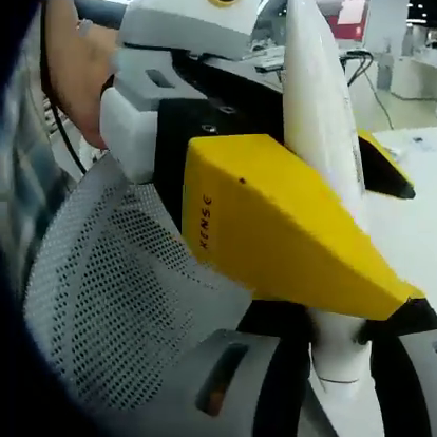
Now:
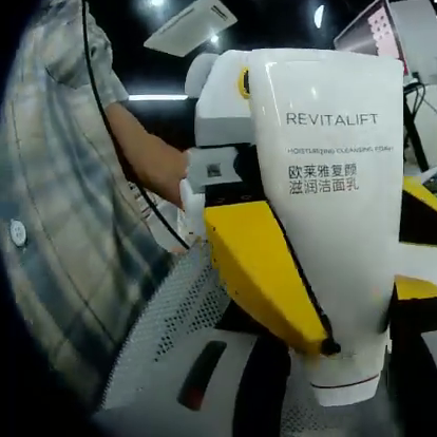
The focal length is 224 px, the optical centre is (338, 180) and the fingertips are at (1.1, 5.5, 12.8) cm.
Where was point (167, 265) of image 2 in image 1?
[62, 191]
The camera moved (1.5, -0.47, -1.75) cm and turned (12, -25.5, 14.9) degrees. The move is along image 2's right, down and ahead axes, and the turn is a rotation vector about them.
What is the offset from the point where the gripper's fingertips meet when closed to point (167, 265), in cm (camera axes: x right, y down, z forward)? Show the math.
In image 1: (62, 191)
Lens distortion: too large to triangulate
Estimated depth ≈ 13.5 cm
Right of the camera ≈ -14.2 cm
Down from the camera ≈ 7.0 cm
Offset = (right, down, depth) - fingertips = (-14.2, 7.0, 13.5) - (1.1, 5.5, 12.8) = (-15.3, 1.5, 0.7) cm
Would the fingertips close on that exact spot? no
